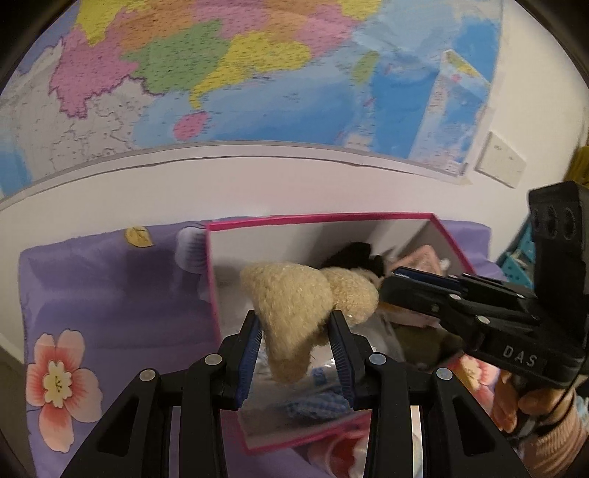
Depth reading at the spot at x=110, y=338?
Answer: About 18.7 cm.
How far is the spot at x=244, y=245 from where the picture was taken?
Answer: About 21.6 cm.
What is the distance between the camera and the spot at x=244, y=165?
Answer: About 23.0 cm.
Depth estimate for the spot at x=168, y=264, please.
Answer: About 24.4 cm.
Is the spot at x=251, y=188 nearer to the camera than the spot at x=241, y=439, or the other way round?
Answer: The spot at x=241, y=439.
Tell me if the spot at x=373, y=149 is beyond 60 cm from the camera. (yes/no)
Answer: No.
